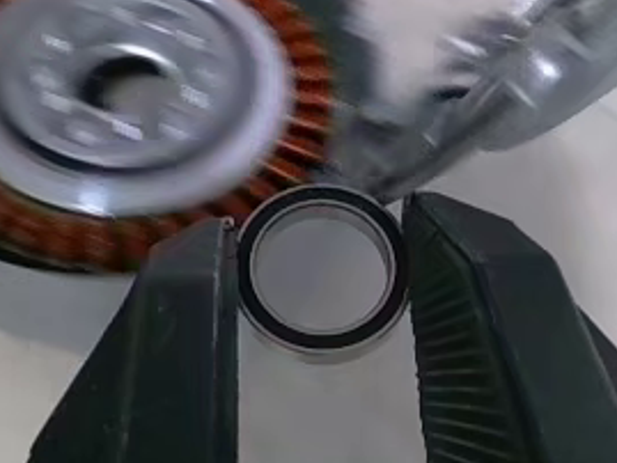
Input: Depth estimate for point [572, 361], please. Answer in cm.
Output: 6.9 cm.
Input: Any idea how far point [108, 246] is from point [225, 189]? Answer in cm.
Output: 2.1 cm.
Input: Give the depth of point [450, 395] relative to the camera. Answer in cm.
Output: 8.3 cm.
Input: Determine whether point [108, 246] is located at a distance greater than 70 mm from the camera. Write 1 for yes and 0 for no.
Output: 1
